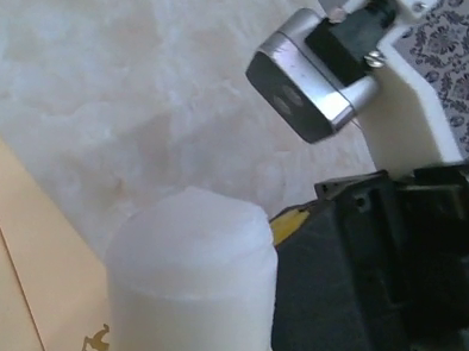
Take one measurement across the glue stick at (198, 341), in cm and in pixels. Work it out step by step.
Real size ≈ 2.2 cm
Endpoints: (112, 341), (269, 341)
Size in the image = 269 - 112 = 157 px
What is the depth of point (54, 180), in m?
0.227
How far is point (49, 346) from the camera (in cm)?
19.7
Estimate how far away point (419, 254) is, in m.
0.147
